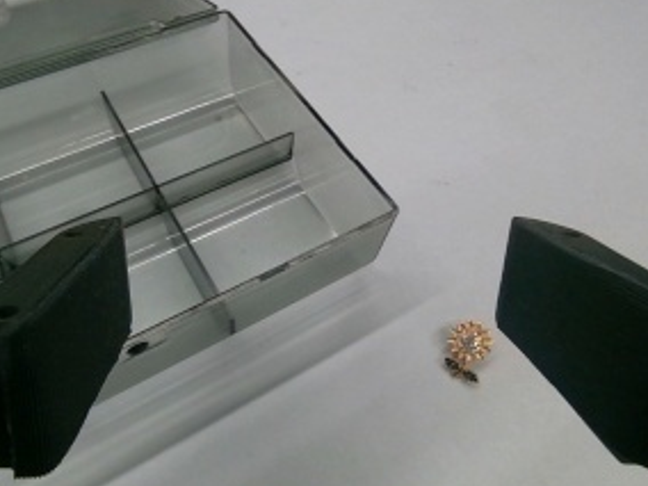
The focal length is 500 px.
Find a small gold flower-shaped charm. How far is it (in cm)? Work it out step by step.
Location: (468, 341)
Opposite edges: (456, 374), (479, 322)
Apparent span = √((479 - 456)² + (374 - 322)²) = 57 px
Actual span ≈ 2.0 cm
Distance = focal length × actual span / apparent span = 500 × 2.0 / 57 = 17.5 cm
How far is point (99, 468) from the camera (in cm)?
15.6
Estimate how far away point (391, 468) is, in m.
0.160
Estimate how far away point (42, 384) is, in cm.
7.0
